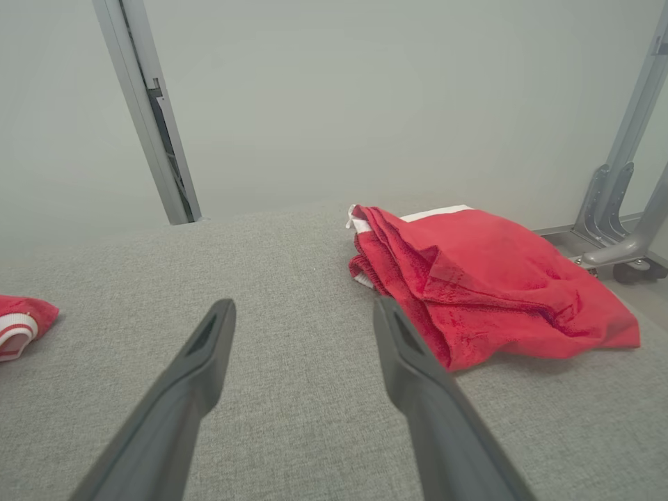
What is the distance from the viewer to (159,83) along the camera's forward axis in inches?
22.79

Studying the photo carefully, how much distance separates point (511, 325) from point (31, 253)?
477 millimetres

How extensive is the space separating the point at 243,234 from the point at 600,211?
0.968 meters

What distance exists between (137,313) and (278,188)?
0.509 metres

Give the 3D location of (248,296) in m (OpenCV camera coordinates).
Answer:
(-0.068, 0.036, 0.266)

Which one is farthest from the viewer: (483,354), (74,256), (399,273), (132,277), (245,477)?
(74,256)

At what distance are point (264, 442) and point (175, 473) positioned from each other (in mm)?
126

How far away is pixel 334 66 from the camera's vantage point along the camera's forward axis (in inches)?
25.06

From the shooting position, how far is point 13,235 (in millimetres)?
615

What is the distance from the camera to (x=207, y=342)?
82 millimetres

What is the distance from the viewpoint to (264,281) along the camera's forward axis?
11.18 inches

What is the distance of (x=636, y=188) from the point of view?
35.67 inches

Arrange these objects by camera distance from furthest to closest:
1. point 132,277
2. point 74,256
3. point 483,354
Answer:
1. point 74,256
2. point 132,277
3. point 483,354

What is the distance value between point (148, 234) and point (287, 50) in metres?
0.405

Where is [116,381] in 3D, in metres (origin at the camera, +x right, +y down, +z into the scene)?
(-0.135, 0.081, 0.195)

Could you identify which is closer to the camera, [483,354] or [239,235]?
[483,354]

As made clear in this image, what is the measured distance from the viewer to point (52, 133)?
55.9 centimetres

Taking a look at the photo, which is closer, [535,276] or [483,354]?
[483,354]

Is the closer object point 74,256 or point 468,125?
point 74,256

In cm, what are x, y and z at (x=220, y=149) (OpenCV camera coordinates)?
(-21.7, -19.3, 65.6)

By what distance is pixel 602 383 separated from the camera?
0.204 metres

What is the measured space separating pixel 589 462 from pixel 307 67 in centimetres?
64.8

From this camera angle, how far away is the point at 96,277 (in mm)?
298
